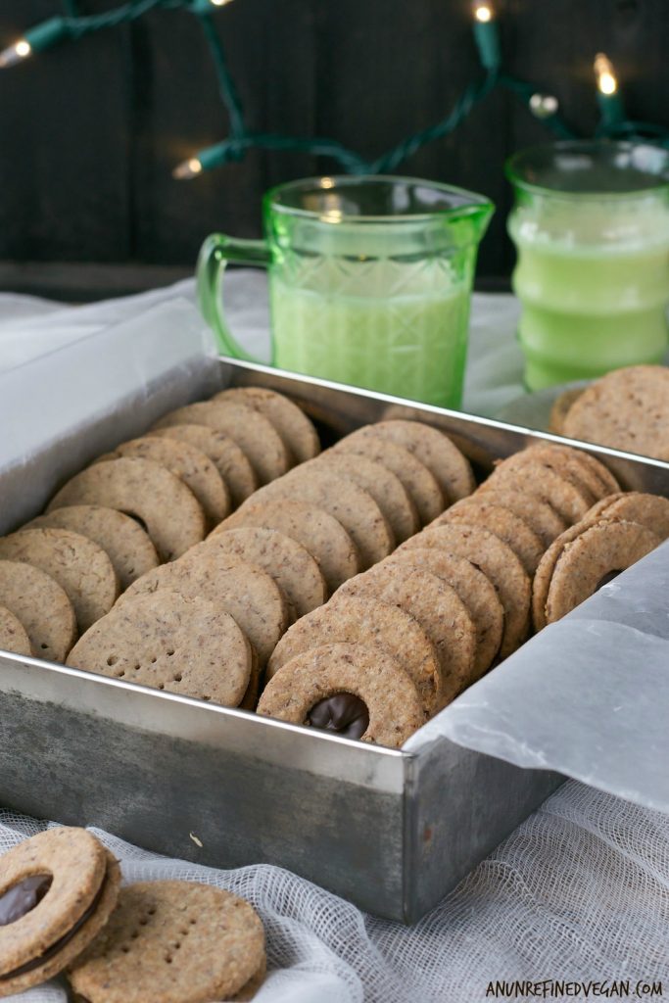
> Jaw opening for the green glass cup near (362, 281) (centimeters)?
11.6 centimeters
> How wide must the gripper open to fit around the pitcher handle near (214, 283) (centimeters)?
3.0 centimeters
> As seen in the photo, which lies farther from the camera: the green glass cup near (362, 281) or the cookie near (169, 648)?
the green glass cup
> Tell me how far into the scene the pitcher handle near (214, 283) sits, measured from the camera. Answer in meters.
0.930 meters
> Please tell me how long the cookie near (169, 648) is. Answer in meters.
0.057 meters
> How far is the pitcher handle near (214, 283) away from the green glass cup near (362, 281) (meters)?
0.066 meters
